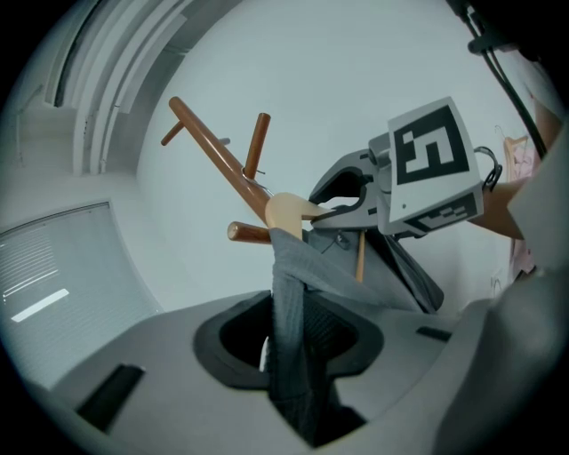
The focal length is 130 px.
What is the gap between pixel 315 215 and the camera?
0.572 feet

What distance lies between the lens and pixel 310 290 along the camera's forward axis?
97 millimetres

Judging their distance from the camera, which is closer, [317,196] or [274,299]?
[274,299]

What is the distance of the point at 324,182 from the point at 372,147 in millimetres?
83

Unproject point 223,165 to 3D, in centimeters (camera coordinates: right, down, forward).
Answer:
(-8.7, -8.4, 16.6)

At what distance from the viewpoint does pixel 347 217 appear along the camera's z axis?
136 millimetres

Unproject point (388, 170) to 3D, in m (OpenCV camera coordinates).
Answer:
(0.089, -0.050, 0.097)

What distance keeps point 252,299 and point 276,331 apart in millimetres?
34

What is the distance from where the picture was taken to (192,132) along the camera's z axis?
0.162m

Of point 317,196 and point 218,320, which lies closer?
point 218,320

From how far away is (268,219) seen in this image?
127mm

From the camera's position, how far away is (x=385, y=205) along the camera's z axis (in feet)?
0.332

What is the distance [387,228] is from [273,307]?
11.3cm

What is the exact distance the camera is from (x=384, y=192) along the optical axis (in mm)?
98

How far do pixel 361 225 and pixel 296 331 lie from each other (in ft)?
0.360

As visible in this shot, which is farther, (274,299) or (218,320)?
(274,299)

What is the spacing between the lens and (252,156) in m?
0.150

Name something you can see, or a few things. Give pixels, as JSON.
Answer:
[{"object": "grey garment", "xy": [293, 294]}]
